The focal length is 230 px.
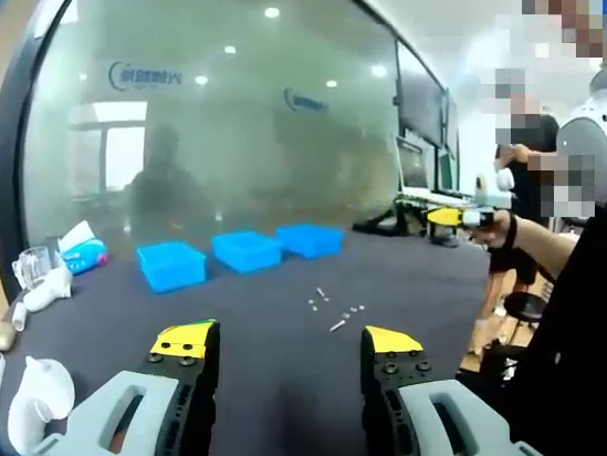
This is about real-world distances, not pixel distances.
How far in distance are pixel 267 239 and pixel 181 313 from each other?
319 mm

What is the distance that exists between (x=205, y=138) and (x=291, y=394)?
0.695 m

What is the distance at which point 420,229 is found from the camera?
0.873 m

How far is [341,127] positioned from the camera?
101.5cm

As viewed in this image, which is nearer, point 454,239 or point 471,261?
point 471,261

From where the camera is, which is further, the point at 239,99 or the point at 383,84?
the point at 383,84

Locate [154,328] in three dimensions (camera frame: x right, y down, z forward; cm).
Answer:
(-20.2, 13.7, 25.0)

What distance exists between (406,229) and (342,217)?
0.332 meters

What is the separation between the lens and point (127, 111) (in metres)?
0.459

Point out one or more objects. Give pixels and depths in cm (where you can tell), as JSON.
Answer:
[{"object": "clear glass", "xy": [32, 266]}, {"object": "frosted glass wall", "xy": [209, 115]}, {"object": "tissue pack", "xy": [83, 250]}, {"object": "dark matte worktop", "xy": [264, 358], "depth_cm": 22.8}]

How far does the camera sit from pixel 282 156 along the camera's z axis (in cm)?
83.8

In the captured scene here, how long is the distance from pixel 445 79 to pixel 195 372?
111.82 inches

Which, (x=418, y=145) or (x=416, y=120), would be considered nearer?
(x=416, y=120)

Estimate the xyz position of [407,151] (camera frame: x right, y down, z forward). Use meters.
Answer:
(0.464, -0.340, 0.930)

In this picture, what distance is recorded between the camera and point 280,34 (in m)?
0.720

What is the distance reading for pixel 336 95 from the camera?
970 mm

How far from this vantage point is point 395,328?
282mm

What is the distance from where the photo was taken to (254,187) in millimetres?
786
